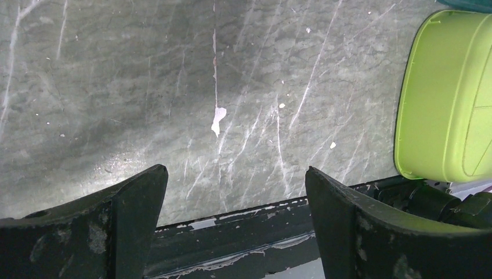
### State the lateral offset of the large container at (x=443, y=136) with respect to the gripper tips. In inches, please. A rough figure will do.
11 in to the right

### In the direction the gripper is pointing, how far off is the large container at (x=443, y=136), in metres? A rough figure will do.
approx. 0.15 m

